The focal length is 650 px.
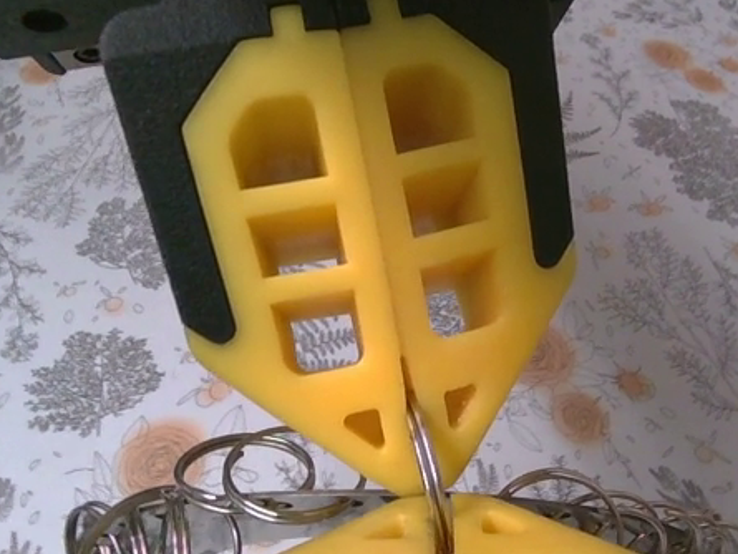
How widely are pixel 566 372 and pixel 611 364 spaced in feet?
0.087

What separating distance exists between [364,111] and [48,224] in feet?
1.212

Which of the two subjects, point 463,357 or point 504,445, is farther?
point 504,445

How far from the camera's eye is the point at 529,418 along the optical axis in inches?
12.71

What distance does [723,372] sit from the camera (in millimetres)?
339

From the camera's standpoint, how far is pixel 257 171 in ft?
0.279

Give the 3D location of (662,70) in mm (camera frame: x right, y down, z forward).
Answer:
(239, -169, 505)

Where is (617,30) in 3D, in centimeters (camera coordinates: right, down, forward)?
(21.5, -21.3, 53.8)

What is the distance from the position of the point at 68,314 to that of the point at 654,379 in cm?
31.5

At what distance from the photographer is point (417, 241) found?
0.080m

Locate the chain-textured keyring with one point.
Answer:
(148,544)

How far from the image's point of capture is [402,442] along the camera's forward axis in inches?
3.36

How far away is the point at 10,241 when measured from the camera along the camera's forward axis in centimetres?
38.9

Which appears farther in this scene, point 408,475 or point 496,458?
point 496,458

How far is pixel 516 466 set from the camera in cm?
30.8

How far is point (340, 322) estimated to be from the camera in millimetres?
357

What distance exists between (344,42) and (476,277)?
0.036 m

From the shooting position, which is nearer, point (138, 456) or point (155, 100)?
point (155, 100)
